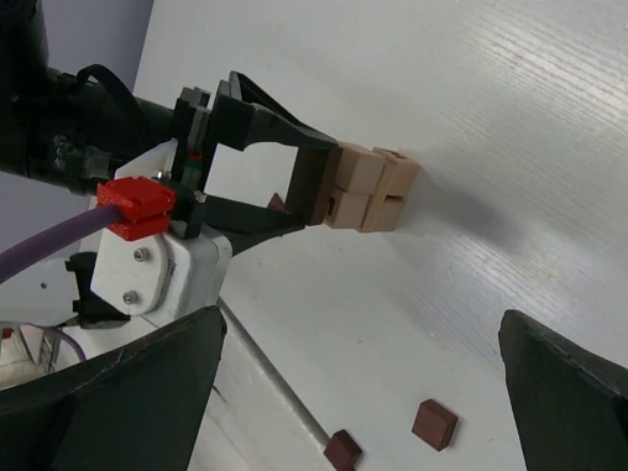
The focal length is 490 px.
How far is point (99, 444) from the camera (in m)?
0.086
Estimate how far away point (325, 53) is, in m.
0.464
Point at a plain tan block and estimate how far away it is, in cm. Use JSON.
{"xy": [346, 210], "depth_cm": 36.6}
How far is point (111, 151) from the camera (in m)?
0.234
